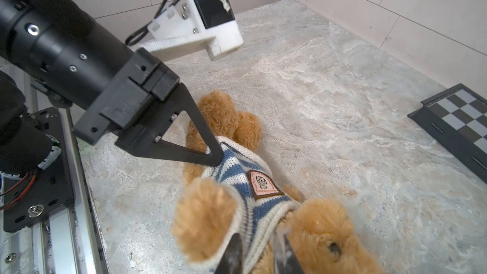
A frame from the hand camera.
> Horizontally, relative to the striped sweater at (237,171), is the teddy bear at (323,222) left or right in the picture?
right
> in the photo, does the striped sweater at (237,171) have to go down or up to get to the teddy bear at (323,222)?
down
